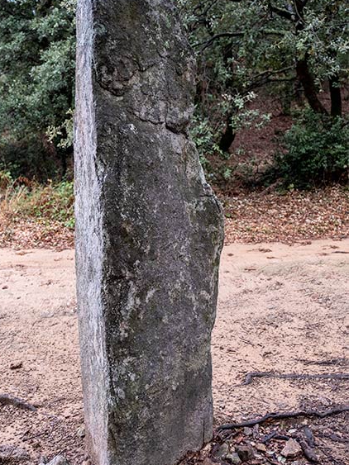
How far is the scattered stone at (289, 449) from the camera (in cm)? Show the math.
Opposite edges: (295, 439), (286, 458)
Actual size ≈ 10.0 cm
Apparent size = √((295 - 286)² + (458 - 439)²) = 21 px
Focal length ≈ 510 px
Distance = focal length × actual size / apparent size = 510 × 10.0 / 21 = 242.9 cm
